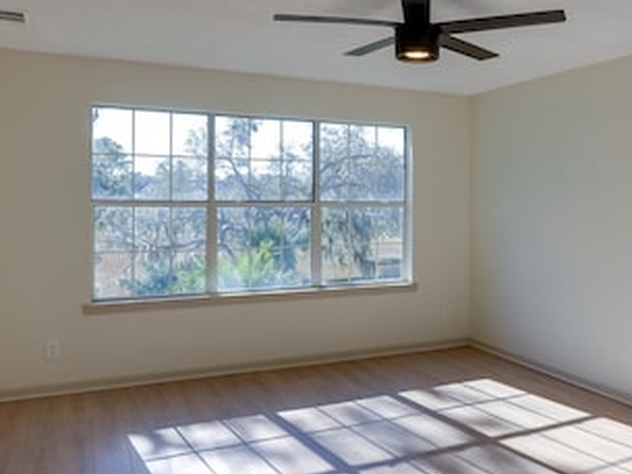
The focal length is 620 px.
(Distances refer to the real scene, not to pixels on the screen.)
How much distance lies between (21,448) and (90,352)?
1.07m

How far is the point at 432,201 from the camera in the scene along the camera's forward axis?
5665 millimetres

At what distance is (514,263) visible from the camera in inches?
205

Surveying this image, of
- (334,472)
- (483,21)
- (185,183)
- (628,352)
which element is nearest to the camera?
(483,21)

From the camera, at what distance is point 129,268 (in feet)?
15.7

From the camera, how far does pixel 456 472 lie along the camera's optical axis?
314cm

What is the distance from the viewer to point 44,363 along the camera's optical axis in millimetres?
4563

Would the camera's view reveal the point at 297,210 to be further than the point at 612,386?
Yes

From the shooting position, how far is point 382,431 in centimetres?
374

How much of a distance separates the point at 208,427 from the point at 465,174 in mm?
3286

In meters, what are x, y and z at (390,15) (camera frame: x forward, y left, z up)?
(3.31, -0.41, 1.20)

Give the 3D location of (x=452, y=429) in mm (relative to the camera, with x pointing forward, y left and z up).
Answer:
(3732, -834, -1157)

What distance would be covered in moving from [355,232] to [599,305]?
6.96 feet

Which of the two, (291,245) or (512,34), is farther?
(291,245)

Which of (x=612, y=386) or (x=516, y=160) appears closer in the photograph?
(x=612, y=386)

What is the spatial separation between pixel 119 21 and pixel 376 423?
9.20 feet

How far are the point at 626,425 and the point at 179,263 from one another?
3.33 meters

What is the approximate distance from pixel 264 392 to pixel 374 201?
1.95 m

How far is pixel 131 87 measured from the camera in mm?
4645

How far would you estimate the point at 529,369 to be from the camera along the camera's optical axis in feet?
16.3

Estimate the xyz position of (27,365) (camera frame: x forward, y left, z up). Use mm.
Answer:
(4526, 1936, -867)

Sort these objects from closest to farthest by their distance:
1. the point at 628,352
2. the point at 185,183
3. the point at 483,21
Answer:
the point at 483,21 → the point at 628,352 → the point at 185,183

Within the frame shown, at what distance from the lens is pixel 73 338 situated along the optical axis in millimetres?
4617
